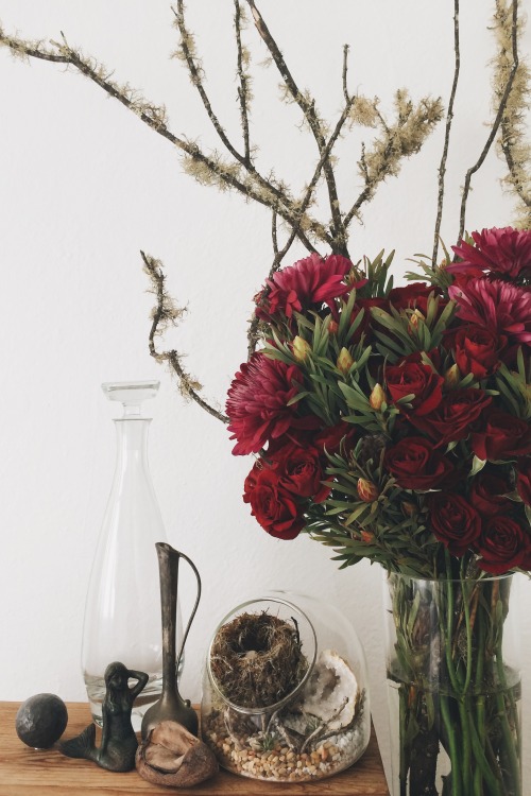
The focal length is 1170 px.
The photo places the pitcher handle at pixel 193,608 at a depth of 113 cm.
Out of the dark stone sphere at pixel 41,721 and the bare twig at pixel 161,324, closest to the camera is the dark stone sphere.
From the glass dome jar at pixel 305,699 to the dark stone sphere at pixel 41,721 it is 25 cm.
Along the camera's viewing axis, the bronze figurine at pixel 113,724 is 105 cm out.
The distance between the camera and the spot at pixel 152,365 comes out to 126 cm.
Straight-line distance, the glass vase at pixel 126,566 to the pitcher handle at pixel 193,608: 8 cm.
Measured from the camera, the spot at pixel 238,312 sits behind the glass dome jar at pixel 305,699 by 24 cm.
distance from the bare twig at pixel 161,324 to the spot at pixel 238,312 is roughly 8 cm
